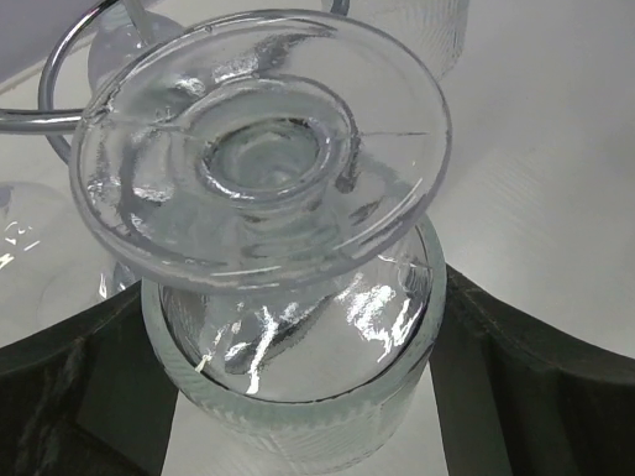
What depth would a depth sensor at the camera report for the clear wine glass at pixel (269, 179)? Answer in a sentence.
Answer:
The clear wine glass at pixel (269, 179) has a depth from the camera of 10.0 cm.
